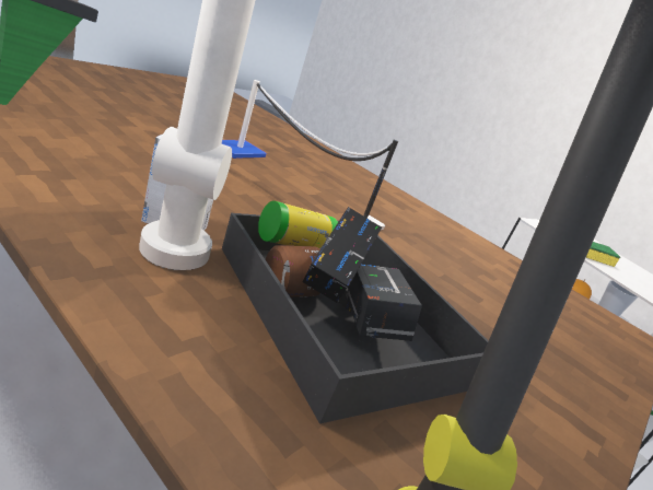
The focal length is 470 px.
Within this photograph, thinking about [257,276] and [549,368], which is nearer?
[257,276]

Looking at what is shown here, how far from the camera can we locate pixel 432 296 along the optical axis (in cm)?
81.9

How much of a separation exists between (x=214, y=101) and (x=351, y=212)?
0.259 m

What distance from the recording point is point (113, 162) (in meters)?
1.031

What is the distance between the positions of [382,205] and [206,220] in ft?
2.049

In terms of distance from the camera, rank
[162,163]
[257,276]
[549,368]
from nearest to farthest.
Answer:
[162,163] < [257,276] < [549,368]

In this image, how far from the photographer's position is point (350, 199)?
1320 millimetres

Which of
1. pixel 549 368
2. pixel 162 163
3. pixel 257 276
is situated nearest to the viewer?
pixel 162 163

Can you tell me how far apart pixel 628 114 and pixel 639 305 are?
101.50 inches

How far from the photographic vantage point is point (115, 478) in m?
1.246

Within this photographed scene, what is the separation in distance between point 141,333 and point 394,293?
351 millimetres

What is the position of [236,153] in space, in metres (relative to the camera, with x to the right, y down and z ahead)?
(-0.249, -0.254, 1.303)

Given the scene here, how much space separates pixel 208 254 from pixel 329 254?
8.81 inches

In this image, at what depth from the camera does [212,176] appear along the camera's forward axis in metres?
0.691

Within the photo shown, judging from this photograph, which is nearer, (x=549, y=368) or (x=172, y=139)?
(x=172, y=139)

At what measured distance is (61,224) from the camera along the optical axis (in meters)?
0.764

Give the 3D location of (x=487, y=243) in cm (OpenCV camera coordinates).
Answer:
(47.3, -0.5, 137.4)

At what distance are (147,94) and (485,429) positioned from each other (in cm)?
154.0

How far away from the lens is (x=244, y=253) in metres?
0.774

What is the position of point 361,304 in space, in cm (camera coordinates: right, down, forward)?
(5.2, 8.8, 69.1)

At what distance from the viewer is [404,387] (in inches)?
24.55

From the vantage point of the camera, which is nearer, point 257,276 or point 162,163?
point 162,163

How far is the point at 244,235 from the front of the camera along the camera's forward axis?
77.6 cm
